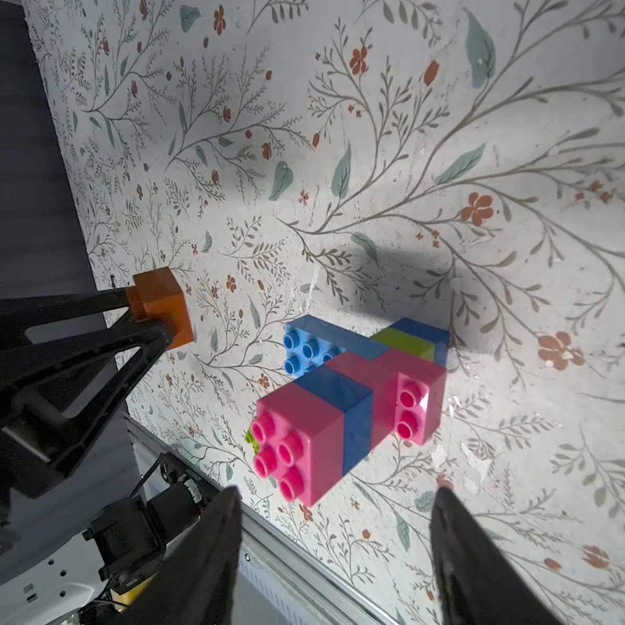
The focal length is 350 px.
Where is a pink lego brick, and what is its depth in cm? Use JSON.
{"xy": [373, 376], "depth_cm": 15.8}
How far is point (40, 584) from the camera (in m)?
0.379
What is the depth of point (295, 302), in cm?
28.8
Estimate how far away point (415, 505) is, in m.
0.255
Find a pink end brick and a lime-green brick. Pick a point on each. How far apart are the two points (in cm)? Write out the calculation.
Pink end brick: pixel (297, 428), depth: about 12.7 cm
Lime-green brick: pixel (391, 337), depth: about 19.6 cm
Difference in the image plane: about 5.1 cm
Depth difference = 19.6 - 12.7 = 6.9 cm
Distance = sqrt(difference in the image plane^2 + depth difference^2) = sqrt(5.1^2 + 6.9^2) = 8.6 cm
